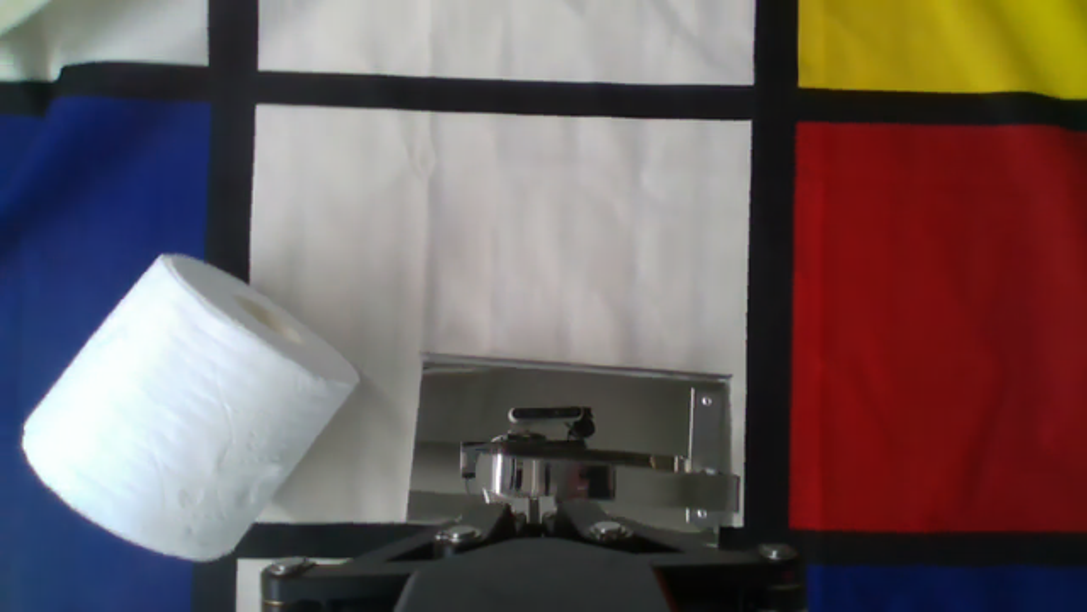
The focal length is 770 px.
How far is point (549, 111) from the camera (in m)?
0.46
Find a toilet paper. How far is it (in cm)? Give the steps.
Location: (175, 424)
Endpoints: (100, 524), (267, 301)
Span in pixels = √((267 − 100)² + (524 − 301)²) = 279 px
True span ≈ 13.1 cm
Distance = focal length × true span / span in pixels = 770 × 13.1 / 279 = 36.2 cm
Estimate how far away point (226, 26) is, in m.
0.45
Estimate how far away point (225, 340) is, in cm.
34.3
